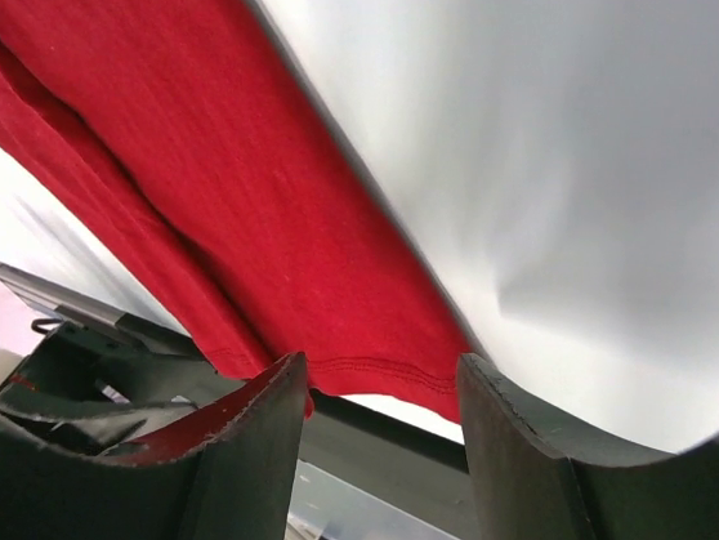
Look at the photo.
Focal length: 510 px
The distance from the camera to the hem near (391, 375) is 219 mm.
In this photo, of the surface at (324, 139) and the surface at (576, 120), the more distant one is the surface at (324, 139).
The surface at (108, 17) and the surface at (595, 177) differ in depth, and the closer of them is the surface at (595, 177).
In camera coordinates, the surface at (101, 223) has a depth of 297 mm.
